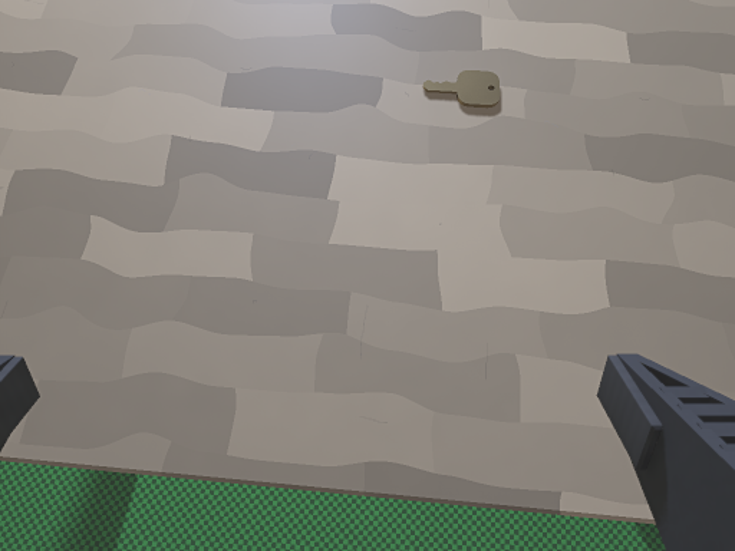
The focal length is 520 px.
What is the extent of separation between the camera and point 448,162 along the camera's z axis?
30.9 cm

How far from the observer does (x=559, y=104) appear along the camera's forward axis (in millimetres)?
325

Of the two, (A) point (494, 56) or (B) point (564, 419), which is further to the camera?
(A) point (494, 56)

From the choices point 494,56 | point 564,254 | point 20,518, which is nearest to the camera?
point 564,254

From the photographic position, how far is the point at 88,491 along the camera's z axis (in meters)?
1.08

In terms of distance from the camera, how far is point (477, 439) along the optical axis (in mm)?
251

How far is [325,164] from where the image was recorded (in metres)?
0.31

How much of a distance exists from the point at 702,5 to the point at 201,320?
390mm

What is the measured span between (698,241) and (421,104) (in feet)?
0.59

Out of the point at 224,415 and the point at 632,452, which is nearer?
the point at 632,452

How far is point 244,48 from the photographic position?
1.115 feet

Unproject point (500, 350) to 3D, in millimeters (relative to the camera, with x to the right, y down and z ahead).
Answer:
(69, 39, 267)

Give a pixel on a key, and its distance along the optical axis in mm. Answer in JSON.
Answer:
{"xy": [470, 88], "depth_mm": 325}

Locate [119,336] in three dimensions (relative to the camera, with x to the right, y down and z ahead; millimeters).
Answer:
(-128, 32, 269)

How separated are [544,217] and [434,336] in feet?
0.32

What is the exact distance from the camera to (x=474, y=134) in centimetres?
31.6

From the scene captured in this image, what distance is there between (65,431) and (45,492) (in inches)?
41.13

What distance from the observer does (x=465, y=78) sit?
0.33 meters
